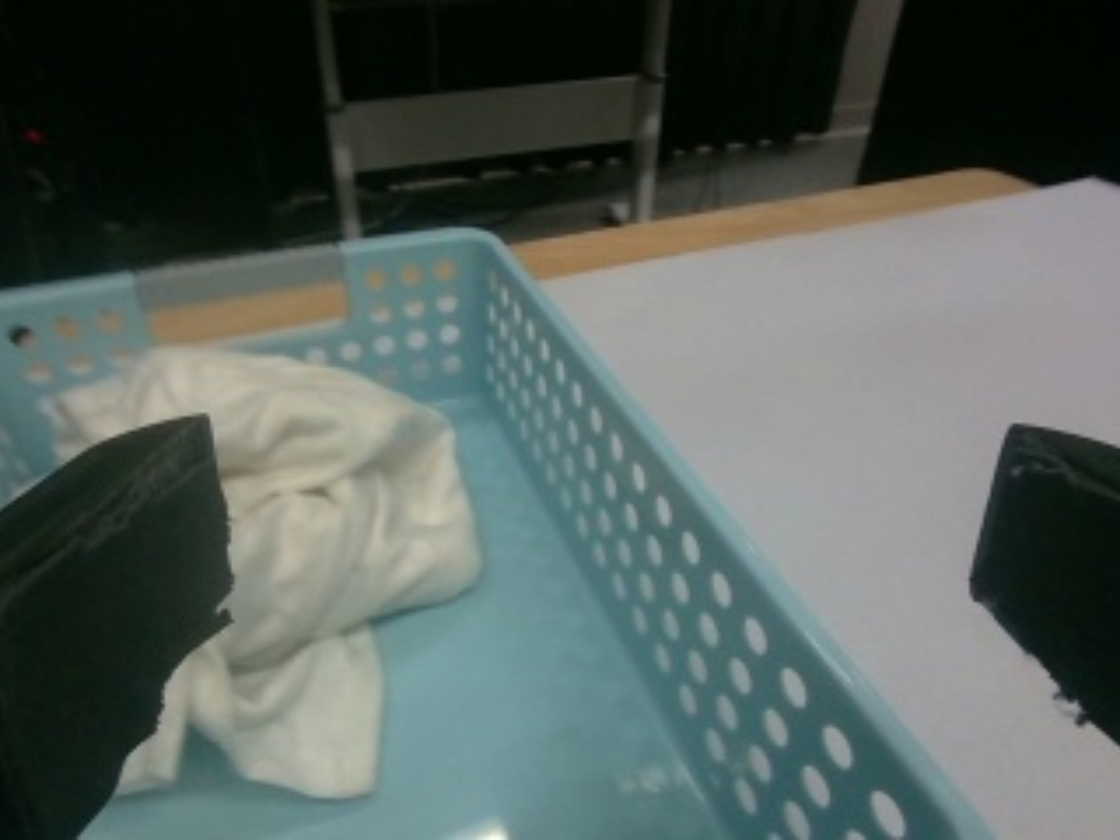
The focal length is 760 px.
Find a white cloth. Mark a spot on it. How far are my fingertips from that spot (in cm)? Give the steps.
Where the fingertips would meet: pixel (593, 471), depth ≈ 11.4 cm
White cloth: pixel (355, 551), depth ≈ 24.0 cm
Forward = object depth − fingertip depth = 24.0 − 11.4 = 12.6 cm
Right of the fingertips ≈ -6.4 cm
Down from the fingertips ≈ 3.4 cm
Distance = √(forward² + right² + down²) = √(12.6² + (-6.4)² + 3.4²) = 14.5 cm
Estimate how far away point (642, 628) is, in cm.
24.0
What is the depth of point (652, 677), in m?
0.238
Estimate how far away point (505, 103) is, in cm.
176.4
